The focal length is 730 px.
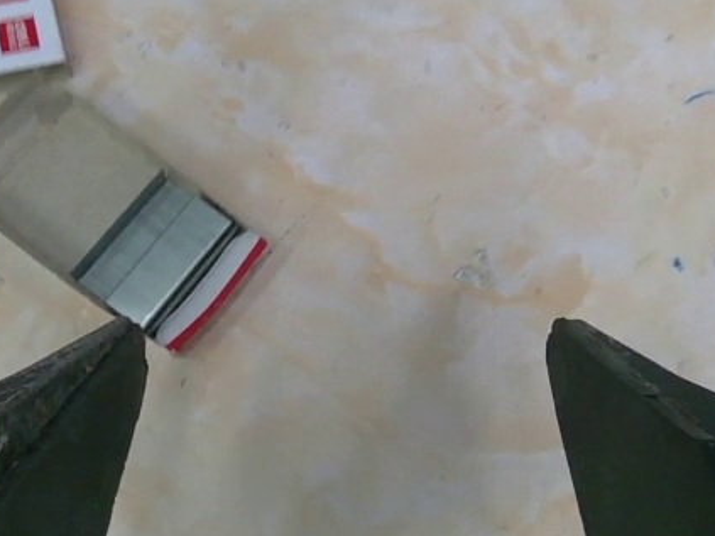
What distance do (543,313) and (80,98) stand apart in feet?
0.467

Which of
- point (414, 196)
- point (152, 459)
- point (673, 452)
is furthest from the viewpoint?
point (414, 196)

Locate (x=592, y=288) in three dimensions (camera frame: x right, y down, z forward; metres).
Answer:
(0.068, 0.006, 0.210)

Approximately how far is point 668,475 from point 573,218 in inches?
5.06

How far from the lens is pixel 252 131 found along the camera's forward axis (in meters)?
0.207

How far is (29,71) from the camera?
193 millimetres

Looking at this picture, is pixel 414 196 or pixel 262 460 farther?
pixel 414 196

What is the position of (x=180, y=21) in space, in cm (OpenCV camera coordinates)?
(-5.2, -7.3, 21.2)

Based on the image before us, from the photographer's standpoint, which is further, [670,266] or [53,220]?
[670,266]

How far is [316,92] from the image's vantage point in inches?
8.37

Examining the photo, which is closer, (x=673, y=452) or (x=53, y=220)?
(x=673, y=452)

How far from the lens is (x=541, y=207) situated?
0.213 metres

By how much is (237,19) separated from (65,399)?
5.55 inches

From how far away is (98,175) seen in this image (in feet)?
0.646

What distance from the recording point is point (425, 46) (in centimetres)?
22.0

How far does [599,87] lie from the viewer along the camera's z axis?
22.5 centimetres

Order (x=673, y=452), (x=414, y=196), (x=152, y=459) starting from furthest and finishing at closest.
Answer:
(x=414, y=196), (x=152, y=459), (x=673, y=452)

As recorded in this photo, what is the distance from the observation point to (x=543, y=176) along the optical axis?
21.6 cm

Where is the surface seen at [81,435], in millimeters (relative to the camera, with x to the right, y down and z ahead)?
(-43, 26, 115)

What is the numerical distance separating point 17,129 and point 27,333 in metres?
0.055

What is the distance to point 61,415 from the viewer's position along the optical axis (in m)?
0.108
